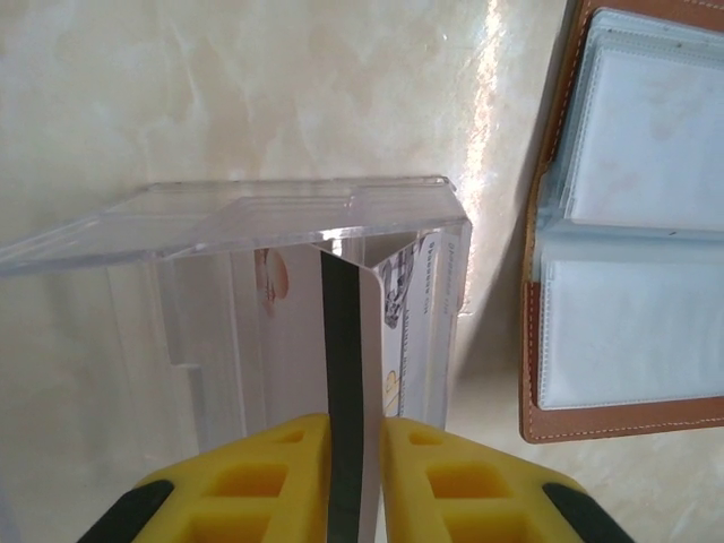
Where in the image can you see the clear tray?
(283, 192)

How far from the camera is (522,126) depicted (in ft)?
0.485

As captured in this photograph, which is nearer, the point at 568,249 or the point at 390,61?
the point at 390,61

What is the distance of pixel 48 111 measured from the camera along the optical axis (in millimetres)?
114

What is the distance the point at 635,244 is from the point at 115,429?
7.65 inches

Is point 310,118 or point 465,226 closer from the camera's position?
point 310,118

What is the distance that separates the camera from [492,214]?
0.513 ft

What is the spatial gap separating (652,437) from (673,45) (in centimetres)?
18.2

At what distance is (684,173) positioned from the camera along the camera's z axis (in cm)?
15.5

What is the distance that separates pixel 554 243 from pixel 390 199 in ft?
0.201

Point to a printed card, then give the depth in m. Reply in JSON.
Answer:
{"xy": [398, 300], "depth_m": 0.121}

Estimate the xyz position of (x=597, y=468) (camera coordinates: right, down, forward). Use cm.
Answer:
(12.2, 9.7, 22.0)

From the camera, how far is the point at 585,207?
0.486 feet

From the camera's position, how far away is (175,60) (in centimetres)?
11.7

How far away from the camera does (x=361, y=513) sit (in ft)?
0.318

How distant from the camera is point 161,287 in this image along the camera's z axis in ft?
0.445

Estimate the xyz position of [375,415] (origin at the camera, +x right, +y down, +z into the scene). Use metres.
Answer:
(0.004, 0.029, 0.093)

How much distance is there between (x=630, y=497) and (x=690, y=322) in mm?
119

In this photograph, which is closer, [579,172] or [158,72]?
[158,72]
